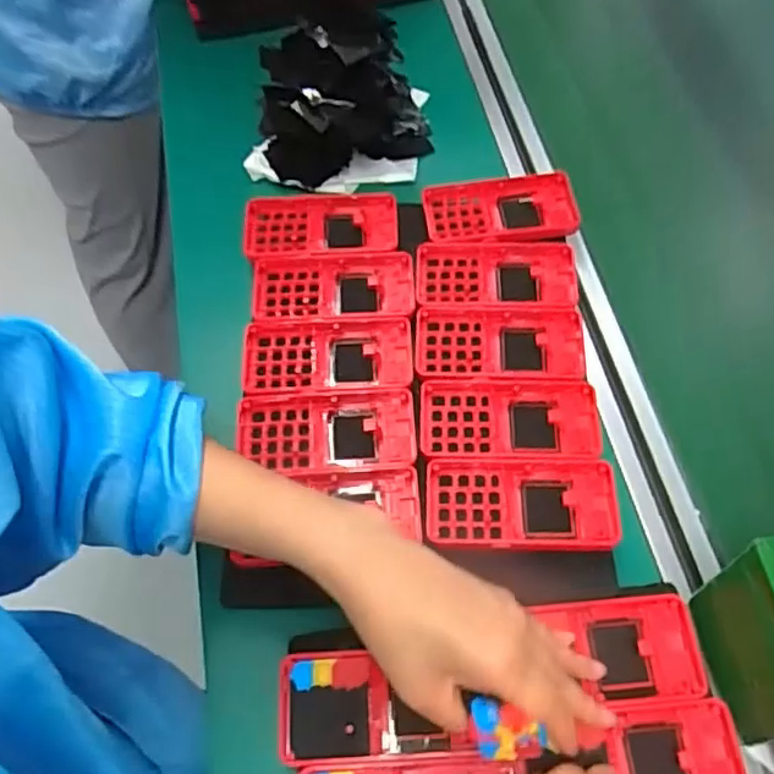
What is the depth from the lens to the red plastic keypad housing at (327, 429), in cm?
48.0
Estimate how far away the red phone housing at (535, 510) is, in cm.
45.0
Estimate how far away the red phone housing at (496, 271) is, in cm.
54.1
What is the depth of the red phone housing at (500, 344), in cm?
51.2
